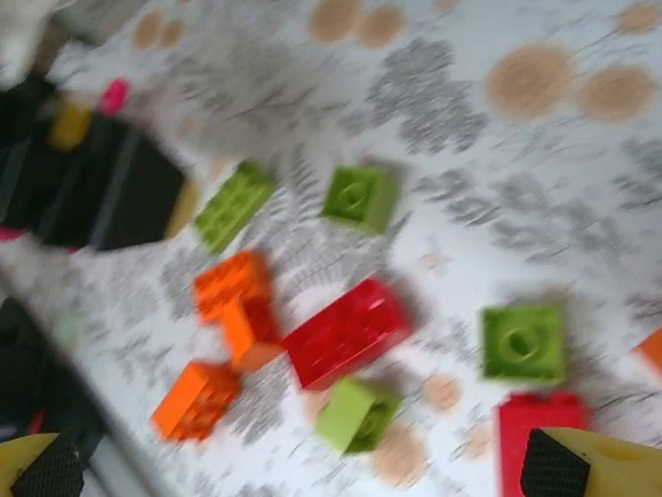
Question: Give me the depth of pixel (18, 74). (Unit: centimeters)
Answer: About 21.0 cm.

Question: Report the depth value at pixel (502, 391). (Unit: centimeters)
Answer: It's 24.6 cm away.

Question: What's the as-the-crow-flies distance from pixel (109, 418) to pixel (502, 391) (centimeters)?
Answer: That's roughly 28.2 cm.

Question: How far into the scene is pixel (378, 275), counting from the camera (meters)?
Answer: That's 0.294 m.

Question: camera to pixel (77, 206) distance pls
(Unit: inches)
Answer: Close to 8.7 in.

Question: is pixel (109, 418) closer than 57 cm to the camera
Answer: yes

